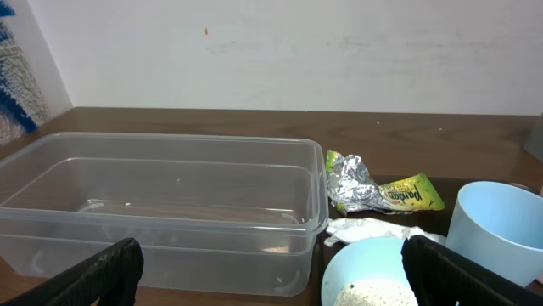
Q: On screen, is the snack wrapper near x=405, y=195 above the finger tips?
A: Yes.
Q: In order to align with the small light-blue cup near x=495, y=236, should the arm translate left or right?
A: Right.
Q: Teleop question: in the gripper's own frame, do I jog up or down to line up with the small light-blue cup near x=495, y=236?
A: Down.
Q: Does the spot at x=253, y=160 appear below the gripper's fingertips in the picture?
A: No.
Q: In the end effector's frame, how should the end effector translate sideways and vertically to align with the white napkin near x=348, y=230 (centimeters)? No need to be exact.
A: Right: 8 cm, then down: 12 cm.
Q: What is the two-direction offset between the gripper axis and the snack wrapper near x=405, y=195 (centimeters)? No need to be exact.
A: Right: 17 cm, then down: 13 cm.
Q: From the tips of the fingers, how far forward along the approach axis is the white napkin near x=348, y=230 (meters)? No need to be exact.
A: 0.14 m.
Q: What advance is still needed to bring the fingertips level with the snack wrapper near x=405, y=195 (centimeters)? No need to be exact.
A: 22 cm.
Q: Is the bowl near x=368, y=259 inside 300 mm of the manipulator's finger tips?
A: Yes.
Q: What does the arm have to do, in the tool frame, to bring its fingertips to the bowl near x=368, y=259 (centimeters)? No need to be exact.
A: Right: 8 cm, then down: 12 cm, then forward: 11 cm.
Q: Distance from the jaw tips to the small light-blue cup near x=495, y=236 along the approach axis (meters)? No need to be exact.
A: 0.08 m.
